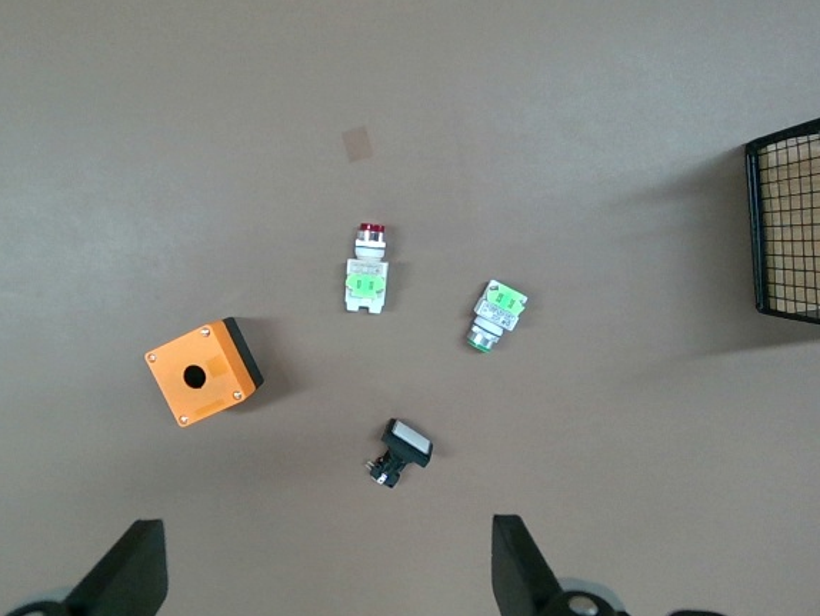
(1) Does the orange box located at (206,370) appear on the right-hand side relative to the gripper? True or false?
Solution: false
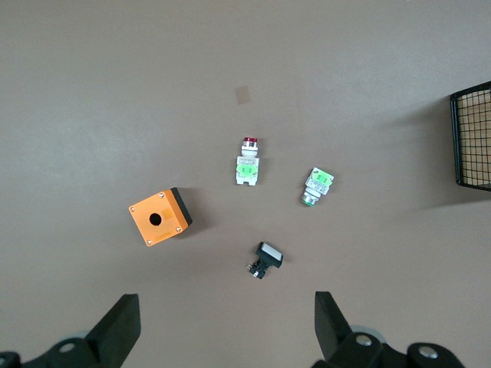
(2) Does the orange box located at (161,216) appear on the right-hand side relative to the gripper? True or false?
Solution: false
